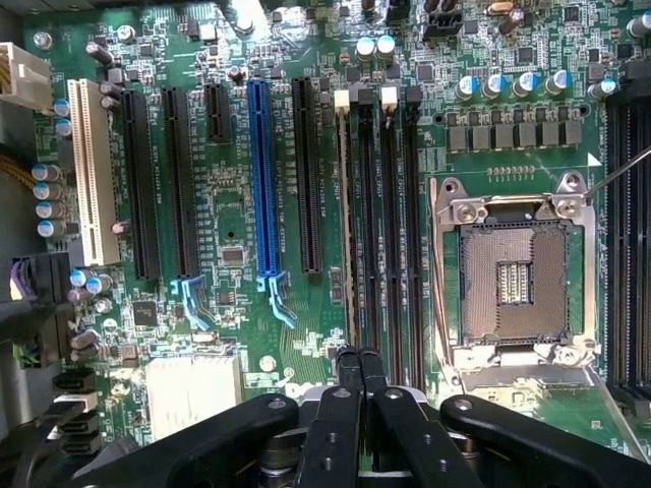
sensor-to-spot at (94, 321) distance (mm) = 204
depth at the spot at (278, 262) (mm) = 192
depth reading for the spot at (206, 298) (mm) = 200
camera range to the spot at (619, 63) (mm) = 181
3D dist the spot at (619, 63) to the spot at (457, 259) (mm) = 116
